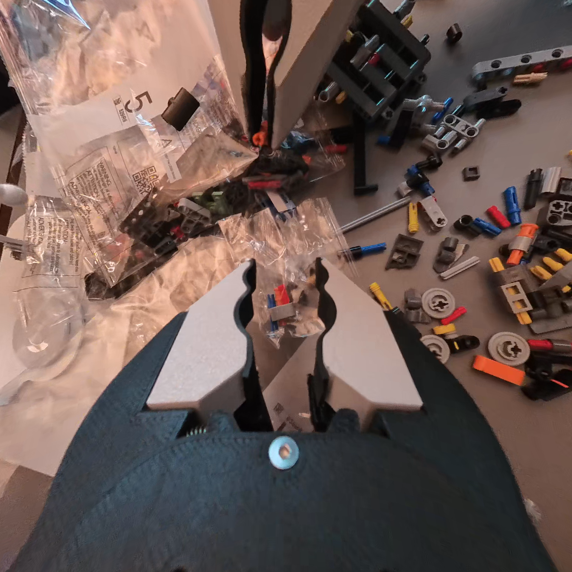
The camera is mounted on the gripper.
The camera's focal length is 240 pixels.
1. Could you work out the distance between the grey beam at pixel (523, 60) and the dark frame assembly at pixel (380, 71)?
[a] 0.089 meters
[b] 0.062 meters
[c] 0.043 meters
a
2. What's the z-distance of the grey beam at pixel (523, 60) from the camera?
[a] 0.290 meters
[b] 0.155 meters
b
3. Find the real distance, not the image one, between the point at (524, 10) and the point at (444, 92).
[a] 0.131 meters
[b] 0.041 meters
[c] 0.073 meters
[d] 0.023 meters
c
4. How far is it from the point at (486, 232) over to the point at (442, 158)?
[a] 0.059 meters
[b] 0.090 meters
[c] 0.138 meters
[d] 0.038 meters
a
